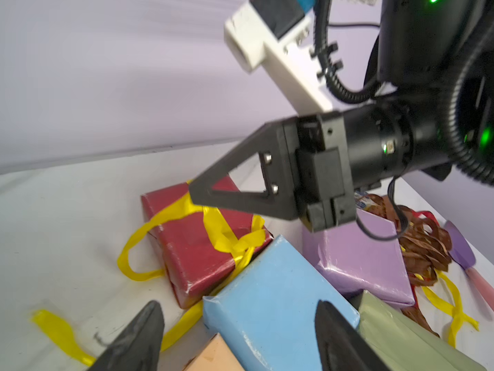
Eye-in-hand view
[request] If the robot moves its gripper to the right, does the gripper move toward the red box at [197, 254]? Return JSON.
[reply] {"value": false}
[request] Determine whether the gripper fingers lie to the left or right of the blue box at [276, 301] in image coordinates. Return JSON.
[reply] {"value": "left"}
